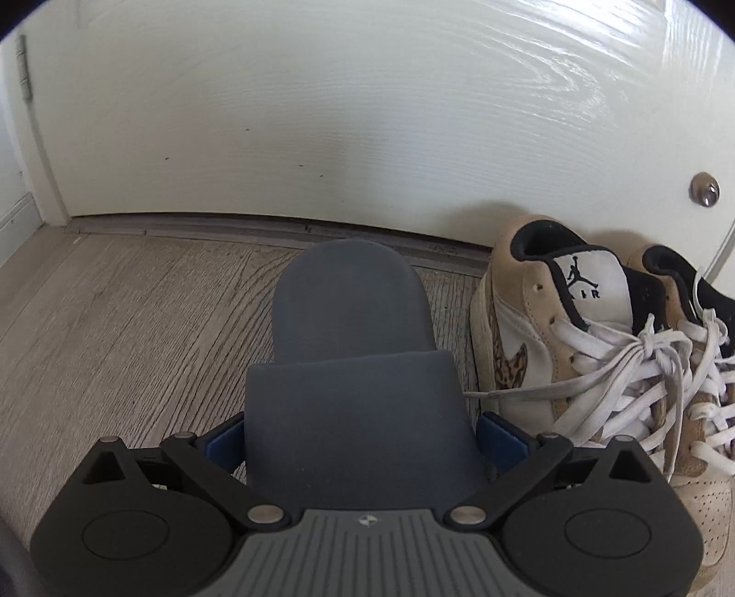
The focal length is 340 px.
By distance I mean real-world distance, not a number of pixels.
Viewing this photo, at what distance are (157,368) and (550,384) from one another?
0.778 feet

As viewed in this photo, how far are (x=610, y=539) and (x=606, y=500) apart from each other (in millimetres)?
13

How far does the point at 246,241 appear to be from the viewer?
0.300 meters

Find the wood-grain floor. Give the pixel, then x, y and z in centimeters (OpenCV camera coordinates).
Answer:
[115, 322], at (-21.4, -0.9, 23.5)

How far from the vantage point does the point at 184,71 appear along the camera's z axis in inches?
7.58

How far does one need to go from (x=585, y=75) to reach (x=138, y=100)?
14.61 inches

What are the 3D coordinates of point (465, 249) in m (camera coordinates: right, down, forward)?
(0.084, -0.072, 0.284)

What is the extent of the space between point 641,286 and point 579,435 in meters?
0.101

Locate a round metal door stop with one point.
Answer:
(705,192)

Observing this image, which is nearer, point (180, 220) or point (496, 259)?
point (496, 259)

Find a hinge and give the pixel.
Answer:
(25, 69)

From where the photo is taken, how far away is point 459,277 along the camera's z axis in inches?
10.83

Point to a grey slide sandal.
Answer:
[352, 363]

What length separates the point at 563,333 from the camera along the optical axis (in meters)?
0.126

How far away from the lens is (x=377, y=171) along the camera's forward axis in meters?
0.248

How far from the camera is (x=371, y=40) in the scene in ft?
0.549

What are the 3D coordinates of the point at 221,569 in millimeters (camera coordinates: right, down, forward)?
(-23, 38, 41)

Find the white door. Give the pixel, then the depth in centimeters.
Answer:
(368, 115), 21.3 centimeters

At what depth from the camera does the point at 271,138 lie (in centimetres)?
23.9

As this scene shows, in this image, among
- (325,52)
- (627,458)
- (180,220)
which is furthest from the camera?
(180,220)

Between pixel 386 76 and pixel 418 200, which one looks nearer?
pixel 386 76

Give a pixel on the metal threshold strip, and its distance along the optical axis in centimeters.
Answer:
(193, 228), 30.9 centimeters

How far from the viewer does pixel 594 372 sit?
11.5 cm
